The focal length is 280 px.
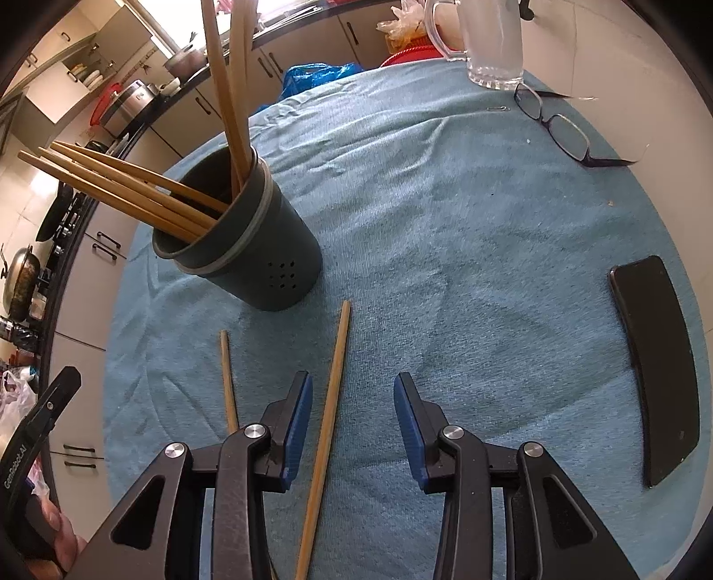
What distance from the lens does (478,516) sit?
0.141ft

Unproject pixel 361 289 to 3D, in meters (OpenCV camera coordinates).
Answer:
(0.007, -0.013, 0.187)

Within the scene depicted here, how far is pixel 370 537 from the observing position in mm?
125

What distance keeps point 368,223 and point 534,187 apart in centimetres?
14.3

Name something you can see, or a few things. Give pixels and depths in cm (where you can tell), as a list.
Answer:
- glass mug [490,40]
- dark grey utensil holder [263,249]: 14.4 cm
- black phone [659,374]

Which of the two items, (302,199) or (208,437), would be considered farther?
(302,199)

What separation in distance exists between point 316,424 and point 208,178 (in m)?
0.176

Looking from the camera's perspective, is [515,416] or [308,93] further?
[308,93]

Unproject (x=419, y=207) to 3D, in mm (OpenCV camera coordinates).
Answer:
(52, -77, 195)

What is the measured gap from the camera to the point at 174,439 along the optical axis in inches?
7.66

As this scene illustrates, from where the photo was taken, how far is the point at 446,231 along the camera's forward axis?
0.181 metres

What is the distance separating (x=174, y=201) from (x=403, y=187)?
172 mm

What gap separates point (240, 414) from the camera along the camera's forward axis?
18.3 centimetres

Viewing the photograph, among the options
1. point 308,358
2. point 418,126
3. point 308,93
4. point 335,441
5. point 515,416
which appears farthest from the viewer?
point 308,93

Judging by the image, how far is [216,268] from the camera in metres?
0.132

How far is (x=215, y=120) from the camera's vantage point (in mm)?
1029

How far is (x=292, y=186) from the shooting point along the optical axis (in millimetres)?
249

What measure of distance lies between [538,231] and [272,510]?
27.6 centimetres
